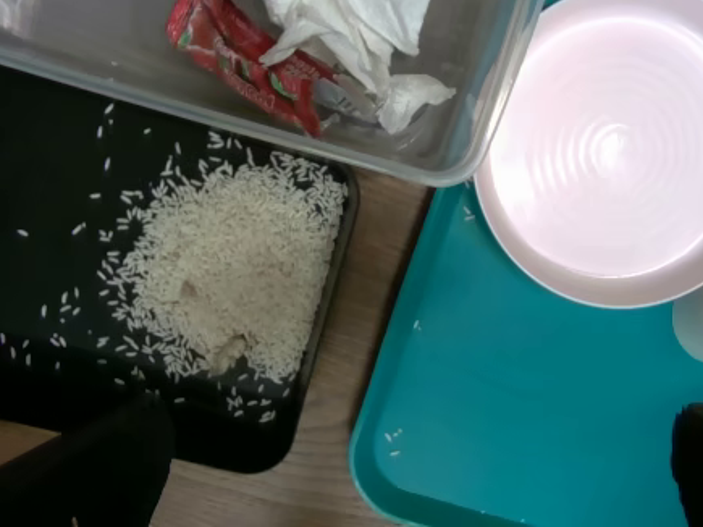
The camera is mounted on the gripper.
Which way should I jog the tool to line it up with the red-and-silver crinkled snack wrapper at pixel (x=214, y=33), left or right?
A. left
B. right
A.
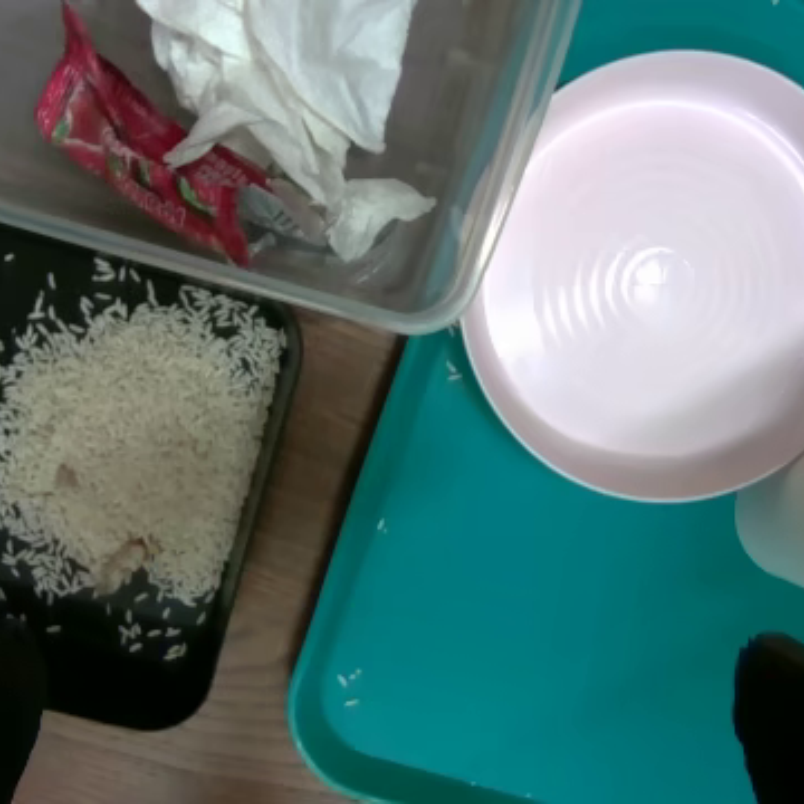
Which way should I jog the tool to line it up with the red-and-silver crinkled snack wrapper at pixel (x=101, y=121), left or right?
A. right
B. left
B.
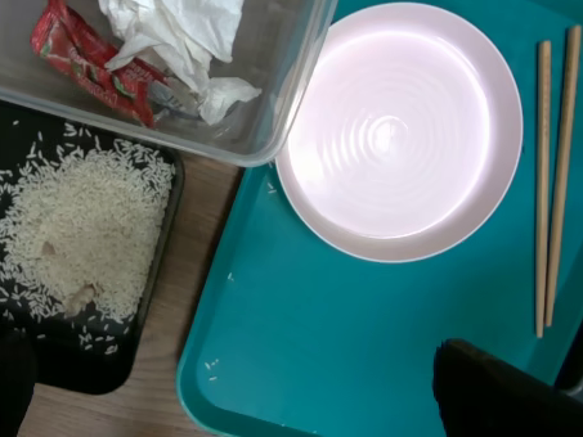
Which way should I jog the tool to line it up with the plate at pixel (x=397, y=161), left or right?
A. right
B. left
A.
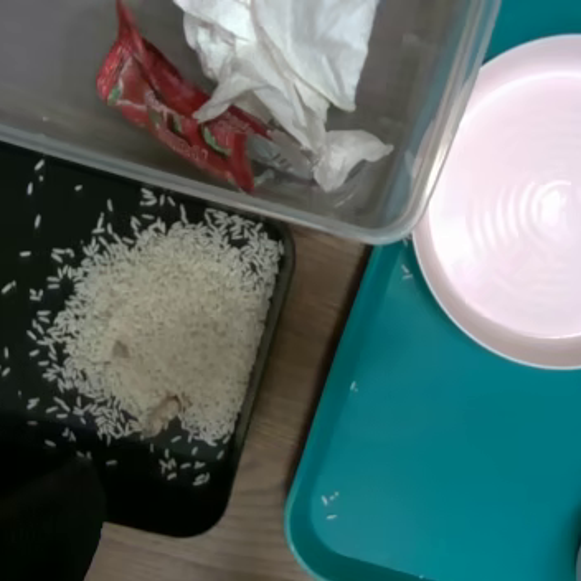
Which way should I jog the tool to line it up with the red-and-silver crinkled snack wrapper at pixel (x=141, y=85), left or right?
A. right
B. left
B.
